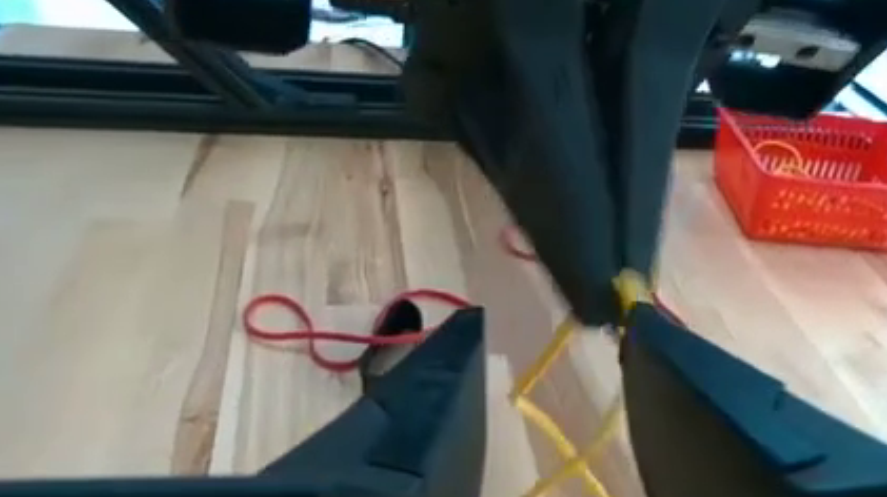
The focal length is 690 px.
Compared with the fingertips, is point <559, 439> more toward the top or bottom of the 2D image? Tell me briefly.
Point <559, 439> is closer to the bottom edge than the fingertips.
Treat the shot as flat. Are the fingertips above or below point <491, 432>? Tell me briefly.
In the shot, the fingertips are above point <491, 432>.
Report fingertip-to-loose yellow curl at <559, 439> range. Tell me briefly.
That's about 211 mm.
